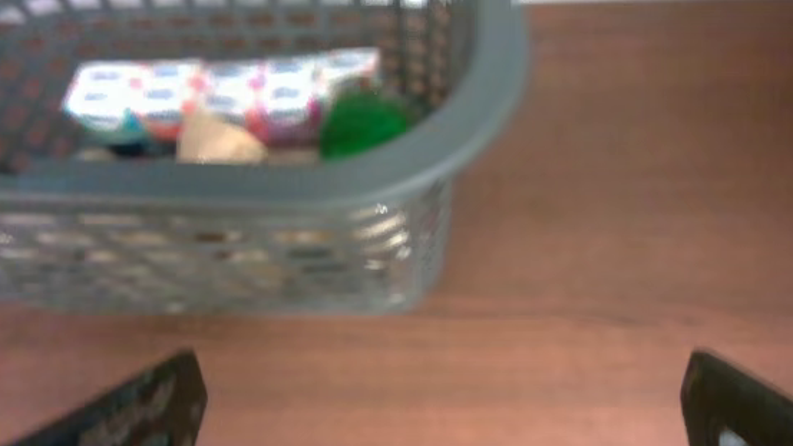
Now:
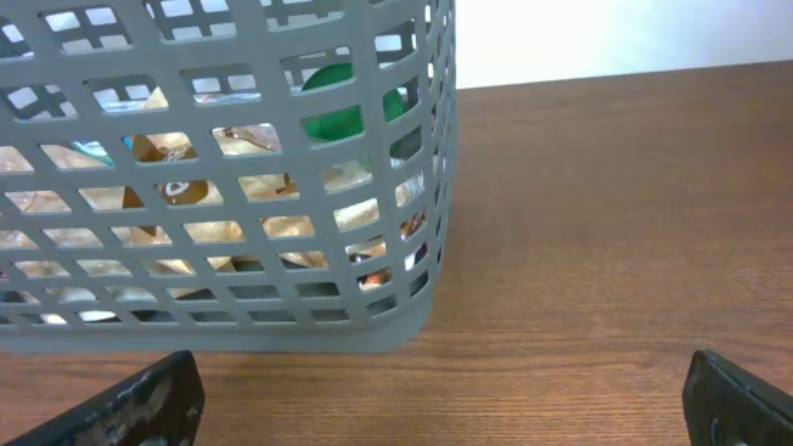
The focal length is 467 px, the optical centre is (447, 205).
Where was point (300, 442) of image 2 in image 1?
[348, 382]
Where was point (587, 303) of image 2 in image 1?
[545, 274]
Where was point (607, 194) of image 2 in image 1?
[570, 163]
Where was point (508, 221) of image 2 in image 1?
[488, 189]
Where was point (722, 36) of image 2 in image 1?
out of view
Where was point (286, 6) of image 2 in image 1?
out of view
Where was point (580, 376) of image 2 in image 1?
[536, 334]
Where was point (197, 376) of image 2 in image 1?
on the gripper
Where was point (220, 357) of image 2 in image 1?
[272, 316]
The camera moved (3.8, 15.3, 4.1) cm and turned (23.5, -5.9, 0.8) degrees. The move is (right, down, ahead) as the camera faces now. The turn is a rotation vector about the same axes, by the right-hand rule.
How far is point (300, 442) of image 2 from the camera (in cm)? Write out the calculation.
Match in image 1: (348, 382)
Lens distortion: small
With the camera's turn undone = (348, 382) rotated by (-23.5, 5.9, -0.8) degrees = (381, 655)
Shift in y = 655 − 442 = 213 px
Pixels from centre = 655 − 205 = 450 px
Depth = (focal length × move down − pixels from centre × move ahead) / shift = (467 × 15.3 − 450 × 4.1) / 213 = (7145.1 − 1845) / 213 = 5300.1 / 213 = 24.9 cm
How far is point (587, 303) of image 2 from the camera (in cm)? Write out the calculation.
Match in image 1: (545, 274)
Lens distortion: small
With the camera's turn undone = (545, 274) rotated by (-23.5, 5.9, -0.8) degrees = (621, 500)
Shift in y = 500 − 303 = 197 px
Pixels from centre = 500 − 205 = 295 px
Depth = (focal length × move down − pixels from centre × move ahead) / shift = (467 × 15.3 − 295 × 4.1) / 197 = (7145.1 − 1209.5) / 197 = 5935.6 / 197 = 30.1 cm
